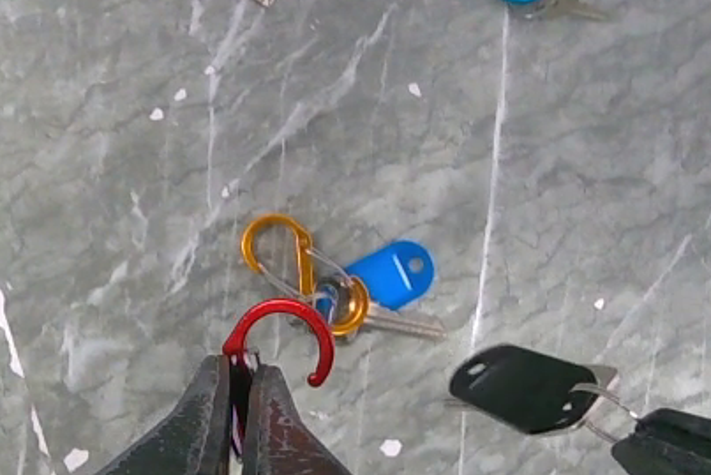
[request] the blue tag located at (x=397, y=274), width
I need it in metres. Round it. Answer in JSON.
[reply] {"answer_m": 0.03}
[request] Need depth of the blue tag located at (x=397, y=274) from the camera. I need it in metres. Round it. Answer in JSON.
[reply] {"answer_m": 0.25}
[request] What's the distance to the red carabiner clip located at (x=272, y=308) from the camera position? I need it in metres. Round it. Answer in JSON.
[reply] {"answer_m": 0.15}
